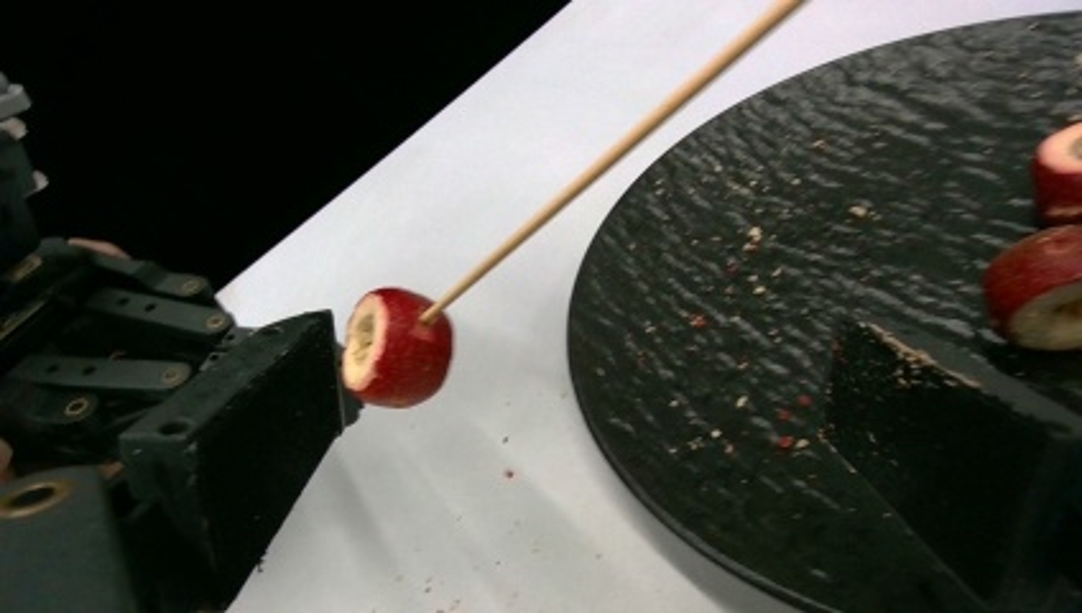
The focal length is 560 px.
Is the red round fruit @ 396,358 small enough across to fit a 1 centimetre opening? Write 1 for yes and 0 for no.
0
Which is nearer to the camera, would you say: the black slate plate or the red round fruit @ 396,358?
The red round fruit
